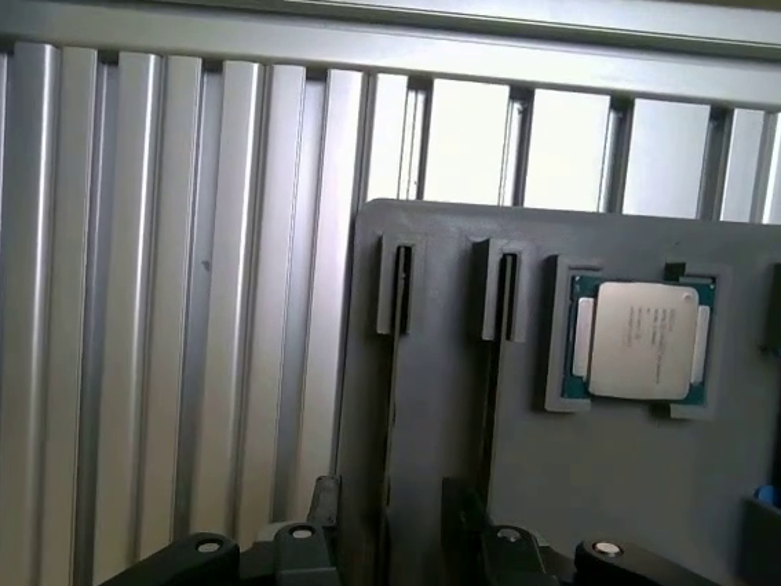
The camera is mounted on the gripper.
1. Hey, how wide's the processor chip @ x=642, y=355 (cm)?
3.9 cm
